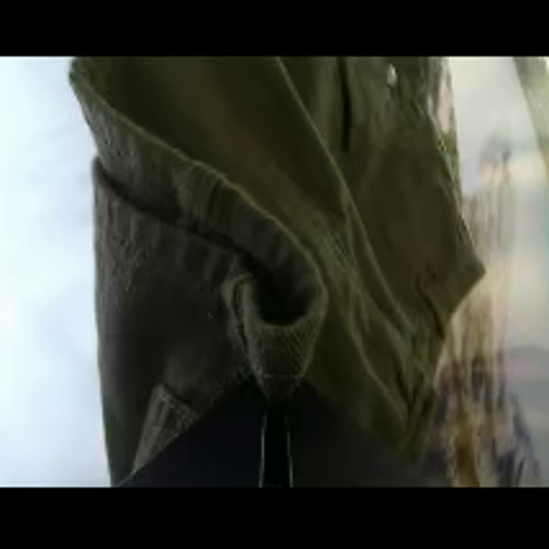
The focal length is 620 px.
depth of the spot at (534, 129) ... 0.837 metres
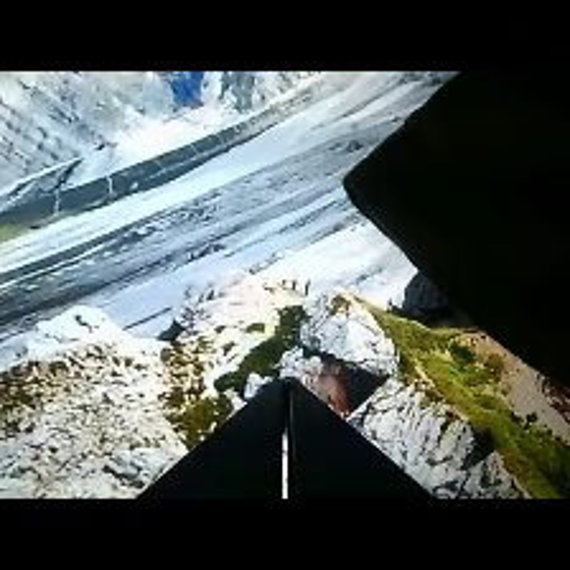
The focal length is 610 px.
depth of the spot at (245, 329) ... 0.326 metres
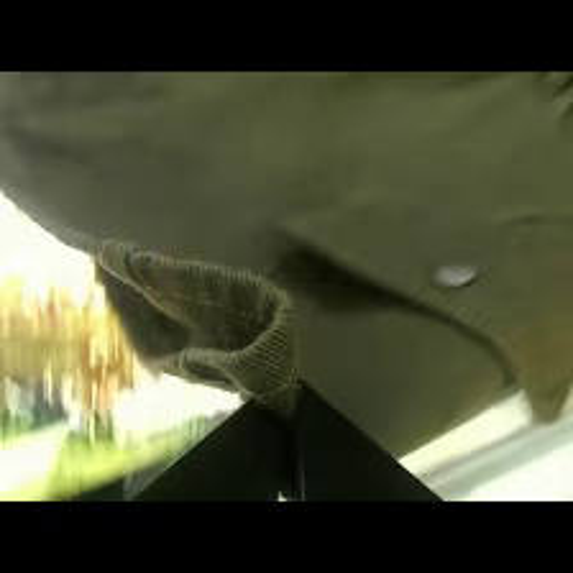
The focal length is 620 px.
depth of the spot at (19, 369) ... 0.335 metres
